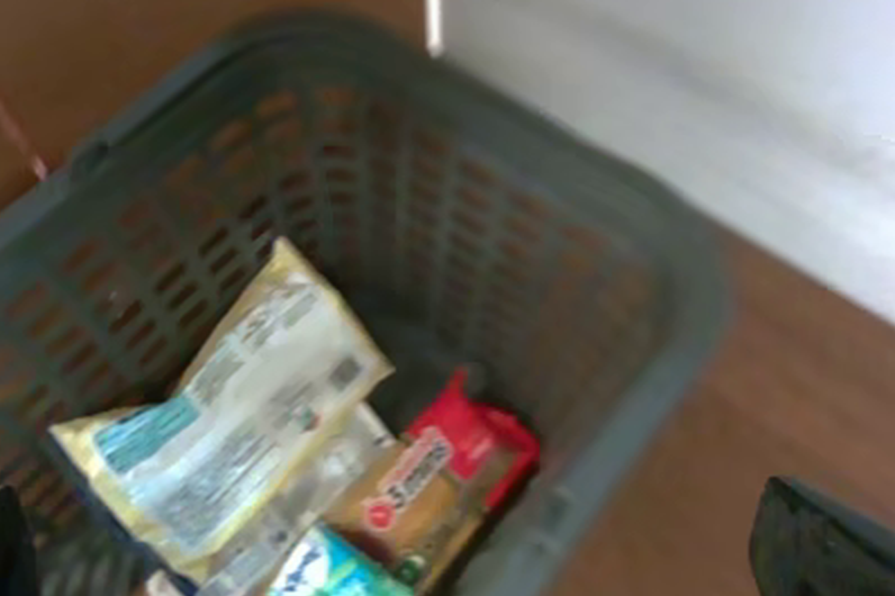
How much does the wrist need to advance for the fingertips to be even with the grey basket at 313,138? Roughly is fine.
41 cm.
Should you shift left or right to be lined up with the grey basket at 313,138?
Left.
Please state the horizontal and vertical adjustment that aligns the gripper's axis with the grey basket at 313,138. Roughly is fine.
6 cm to the left and 7 cm down.
